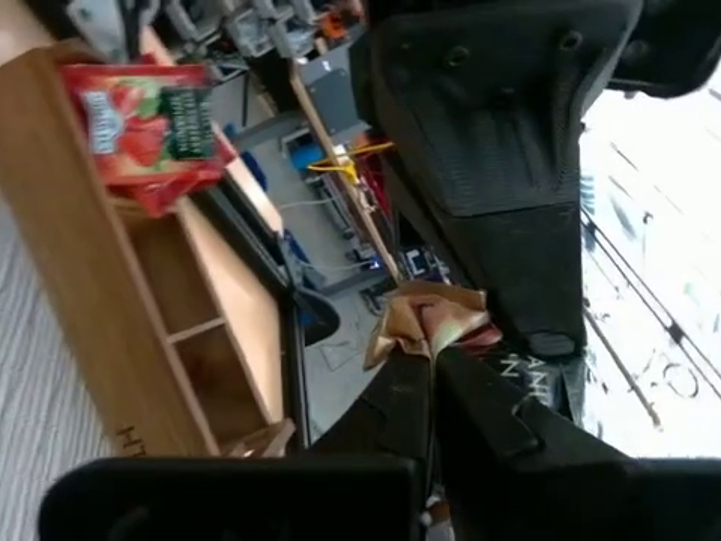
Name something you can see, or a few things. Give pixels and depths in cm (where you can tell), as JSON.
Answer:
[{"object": "wooden tray", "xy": [122, 286], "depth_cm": 30.8}, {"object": "red sachet", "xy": [135, 128]}]

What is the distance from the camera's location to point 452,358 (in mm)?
92

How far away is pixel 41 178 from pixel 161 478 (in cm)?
34.2

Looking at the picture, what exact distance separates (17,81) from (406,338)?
0.341 m

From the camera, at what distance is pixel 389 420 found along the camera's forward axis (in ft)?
0.221

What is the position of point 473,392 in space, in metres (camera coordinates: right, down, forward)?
(0.018, 0.020, 0.076)

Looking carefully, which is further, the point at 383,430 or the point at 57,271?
the point at 57,271

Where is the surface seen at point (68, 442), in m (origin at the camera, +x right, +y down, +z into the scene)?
(-0.166, 0.098, 0.281)

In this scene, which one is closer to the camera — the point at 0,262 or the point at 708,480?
the point at 708,480

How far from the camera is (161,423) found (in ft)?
0.991

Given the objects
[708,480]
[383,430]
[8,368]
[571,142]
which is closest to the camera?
[708,480]

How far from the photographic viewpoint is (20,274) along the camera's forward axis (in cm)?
30.2

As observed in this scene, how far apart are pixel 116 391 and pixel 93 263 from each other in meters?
0.081

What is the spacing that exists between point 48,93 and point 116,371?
7.12 inches

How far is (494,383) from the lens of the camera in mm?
80

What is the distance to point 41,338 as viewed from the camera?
11.62 inches

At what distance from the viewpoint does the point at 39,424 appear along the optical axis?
0.269 metres

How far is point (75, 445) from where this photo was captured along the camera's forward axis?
28.4 centimetres
